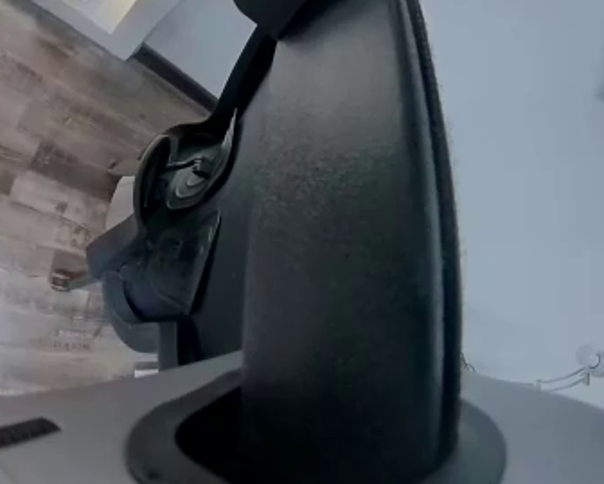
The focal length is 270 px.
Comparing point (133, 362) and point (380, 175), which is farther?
point (133, 362)

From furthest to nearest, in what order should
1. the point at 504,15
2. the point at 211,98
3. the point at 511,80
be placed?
the point at 211,98 → the point at 511,80 → the point at 504,15

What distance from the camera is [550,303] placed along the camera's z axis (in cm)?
59.6

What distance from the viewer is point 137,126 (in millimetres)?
889

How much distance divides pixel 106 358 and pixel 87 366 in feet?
0.232

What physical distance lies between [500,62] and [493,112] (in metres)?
0.181

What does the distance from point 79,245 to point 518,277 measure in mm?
1368

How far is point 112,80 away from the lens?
2.544 feet

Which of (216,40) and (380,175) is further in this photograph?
(216,40)

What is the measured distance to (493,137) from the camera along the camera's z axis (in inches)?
29.51

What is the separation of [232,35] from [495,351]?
4.333 feet

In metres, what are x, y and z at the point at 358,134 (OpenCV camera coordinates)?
(0.016, -0.031, 0.074)

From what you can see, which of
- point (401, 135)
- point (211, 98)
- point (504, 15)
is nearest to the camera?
point (401, 135)

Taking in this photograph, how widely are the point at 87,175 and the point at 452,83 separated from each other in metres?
1.292

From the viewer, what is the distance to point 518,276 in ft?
2.233

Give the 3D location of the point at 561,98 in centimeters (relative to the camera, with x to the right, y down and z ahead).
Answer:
(85.0, -46.3, 59.0)

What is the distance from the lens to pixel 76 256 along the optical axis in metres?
0.736

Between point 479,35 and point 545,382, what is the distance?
41.20 inches

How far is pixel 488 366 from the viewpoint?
68.3 centimetres

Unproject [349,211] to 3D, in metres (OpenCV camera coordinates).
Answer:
(0.013, -0.008, 0.072)

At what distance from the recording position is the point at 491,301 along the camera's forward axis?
725mm

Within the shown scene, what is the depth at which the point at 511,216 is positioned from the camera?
28.12 inches
